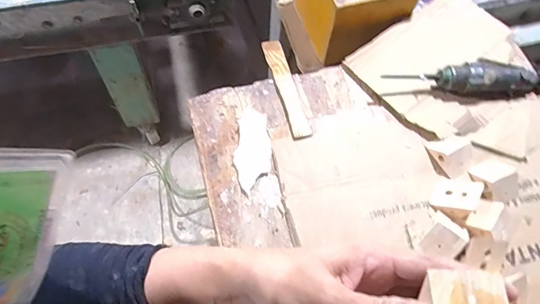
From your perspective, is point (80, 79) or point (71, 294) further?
point (80, 79)

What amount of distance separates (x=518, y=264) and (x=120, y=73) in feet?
3.56

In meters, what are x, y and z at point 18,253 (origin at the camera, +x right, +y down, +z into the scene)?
(-0.108, 0.044, 0.171)

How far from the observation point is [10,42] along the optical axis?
1052mm

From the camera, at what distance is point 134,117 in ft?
4.43

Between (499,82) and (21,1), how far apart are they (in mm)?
1028

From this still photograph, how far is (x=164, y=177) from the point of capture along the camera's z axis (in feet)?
4.90

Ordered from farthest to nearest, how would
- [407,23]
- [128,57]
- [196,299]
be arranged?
[128,57] > [407,23] > [196,299]

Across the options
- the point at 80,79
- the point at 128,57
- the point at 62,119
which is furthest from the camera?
the point at 80,79

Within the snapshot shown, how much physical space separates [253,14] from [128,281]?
4.966ft

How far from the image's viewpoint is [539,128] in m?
0.69

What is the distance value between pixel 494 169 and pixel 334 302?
511 millimetres

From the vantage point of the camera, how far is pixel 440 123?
0.67m

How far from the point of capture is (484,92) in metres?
0.69

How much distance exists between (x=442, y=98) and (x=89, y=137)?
48.05 inches

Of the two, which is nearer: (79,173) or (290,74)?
(290,74)

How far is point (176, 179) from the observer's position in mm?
1500

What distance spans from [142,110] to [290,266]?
1206 mm

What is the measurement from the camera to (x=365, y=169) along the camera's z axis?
25.43 inches

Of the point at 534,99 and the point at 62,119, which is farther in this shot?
the point at 62,119

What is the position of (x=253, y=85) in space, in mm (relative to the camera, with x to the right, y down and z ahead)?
(-29, -119, 712)

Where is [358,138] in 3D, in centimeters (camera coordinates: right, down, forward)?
(14.9, -2.3, 66.9)

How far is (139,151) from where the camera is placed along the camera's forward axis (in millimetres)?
1505
